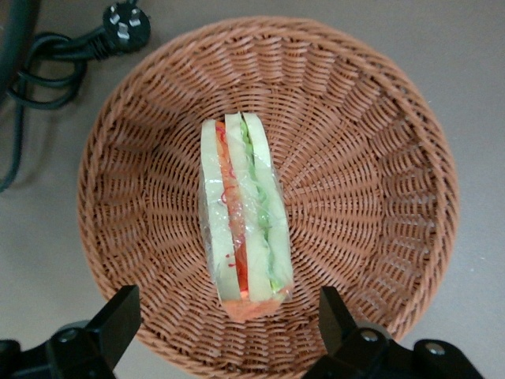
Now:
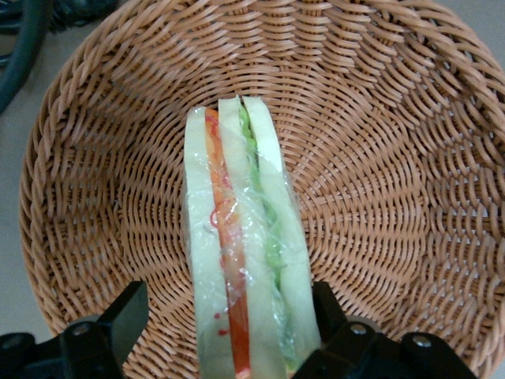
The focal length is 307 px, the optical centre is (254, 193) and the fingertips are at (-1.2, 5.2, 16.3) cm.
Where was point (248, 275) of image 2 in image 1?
[247, 231]
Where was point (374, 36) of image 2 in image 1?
[338, 72]
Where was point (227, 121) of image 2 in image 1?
[232, 130]
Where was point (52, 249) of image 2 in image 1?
[99, 224]
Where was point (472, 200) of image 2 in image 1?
[411, 191]
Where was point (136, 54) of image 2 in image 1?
[165, 81]
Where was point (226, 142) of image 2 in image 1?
[231, 146]
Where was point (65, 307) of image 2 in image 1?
[108, 268]
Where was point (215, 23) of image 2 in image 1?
[223, 59]
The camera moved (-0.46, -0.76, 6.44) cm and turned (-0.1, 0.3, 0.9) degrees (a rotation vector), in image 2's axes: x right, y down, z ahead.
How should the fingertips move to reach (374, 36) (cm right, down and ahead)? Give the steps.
Same point in image 1: (338, 72)
Lens distortion: small
Corrected for the turn = (338, 72) rotated by (0.1, -0.3, -0.9) degrees = (334, 70)
Disparity in x = 334 − 374 = -40 px
Pixels from centre = 334 − 254 = 80 px
Depth = (focal length × move right − pixels from centre × move ahead) ÷ disparity = (307 × (-0.46) − 80 × 6.44) ÷ (-40) = (-141.22 − 515.2) ÷ (-40) = -656.42 ÷ (-40) = 16.4 cm
Right of the camera = (x − centre x) × depth ÷ focal length = (374 − 254) × 16.4 ÷ 307 = 6.4 cm
Down from the camera = (y − centre y) × depth ÷ focal length = (36 − 193) × 16.4 ÷ 307 = -8.4 cm
Offset = (right, down, depth) − fingertips = (6.4, -8.4, 16.4) − (-1.2, 5.2, 16.3) = (7.6, -13.6, 0.1) cm
Would the fingertips close on that exact spot? no
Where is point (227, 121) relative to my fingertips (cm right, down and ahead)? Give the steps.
Same point in image 1: (232, 130)
Lens distortion: small
Corrected for the turn = (232, 130) rotated by (0.1, -0.3, -0.9) degrees = (229, 130)
Disparity in y = 130 − 121 = 9 px, too small to triangulate
Depth ≈ 16.9 cm
Right of the camera = (x − centre x) × depth ÷ focal length = (227 − 254) × 16.9 ÷ 307 = -1.5 cm
Down from the camera = (y − centre y) × depth ÷ focal length = (121 − 193) × 16.9 ÷ 307 = -4.0 cm
Offset = (right, down, depth) − fingertips = (-1.5, -4.0, 16.9) − (-1.2, 5.2, 16.3) = (-0.3, -9.2, 0.6) cm
Would the fingertips close on that exact spot? no
